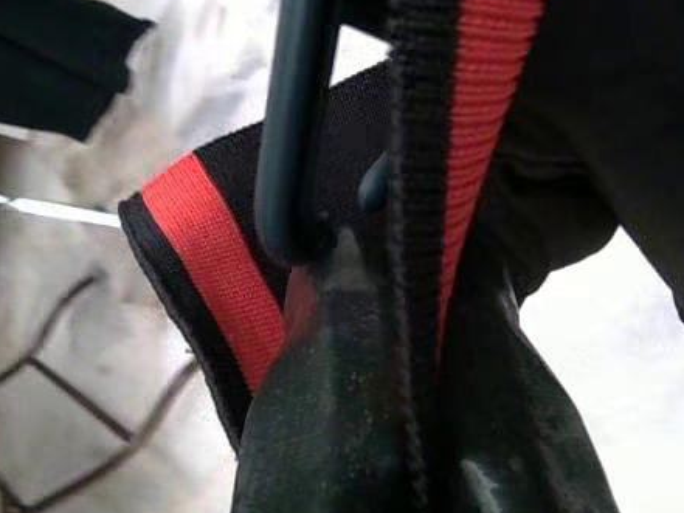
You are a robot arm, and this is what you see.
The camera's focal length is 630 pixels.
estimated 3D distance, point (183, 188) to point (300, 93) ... 4.7 cm.
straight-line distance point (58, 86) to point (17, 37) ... 10.2 cm.
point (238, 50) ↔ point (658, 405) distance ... 81.1 cm.
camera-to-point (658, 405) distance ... 59.6 cm.
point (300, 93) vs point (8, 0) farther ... Point (8, 0).
